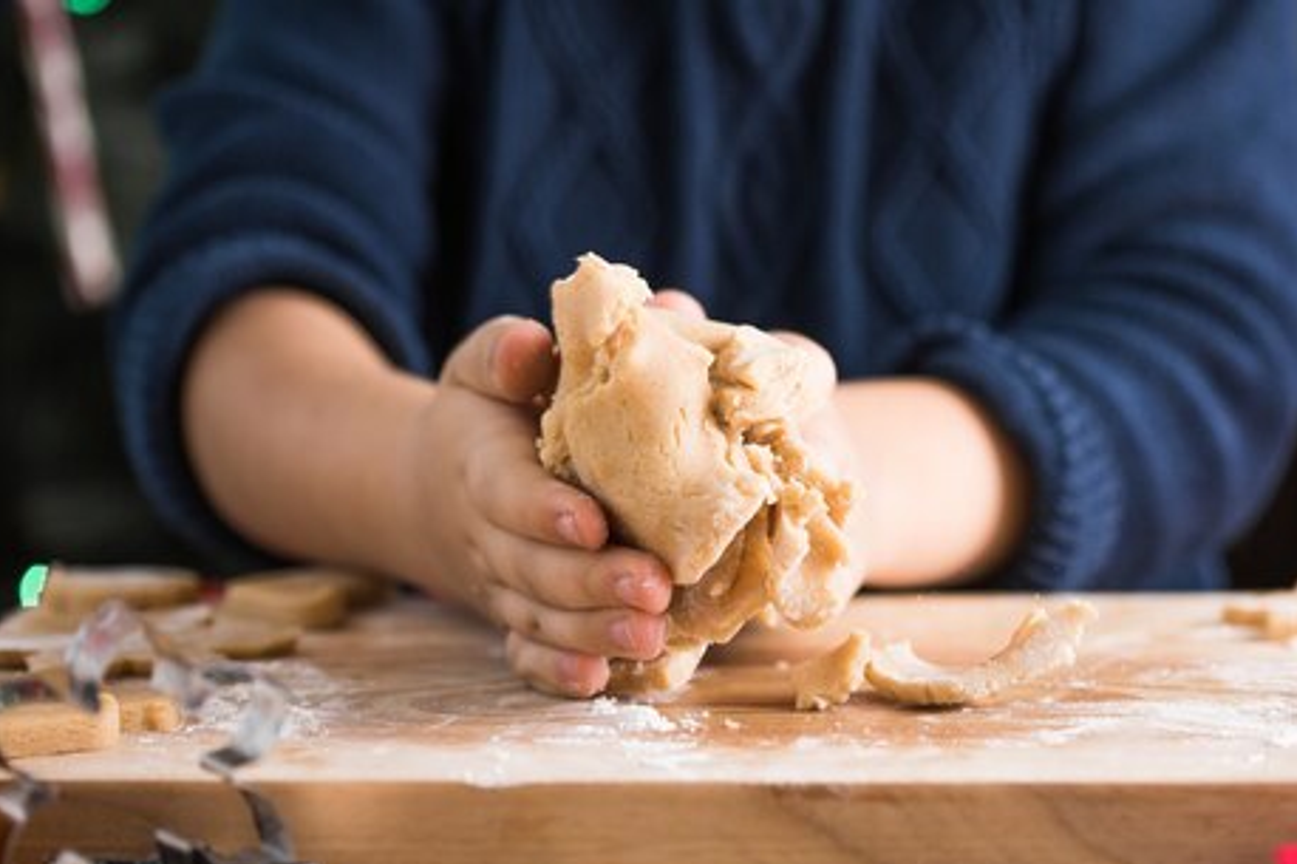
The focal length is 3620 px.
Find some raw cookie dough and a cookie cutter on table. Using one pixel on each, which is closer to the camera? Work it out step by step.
Raw cookie dough: pixel (698, 465), depth ≈ 105.7 cm
Cookie cutter on table: pixel (176, 862), depth ≈ 94.6 cm
Compare the depths: 94.6 < 105.7
Closer to the camera: cookie cutter on table
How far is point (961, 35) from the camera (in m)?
1.530
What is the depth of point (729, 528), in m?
1.060
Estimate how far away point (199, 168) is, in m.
1.496
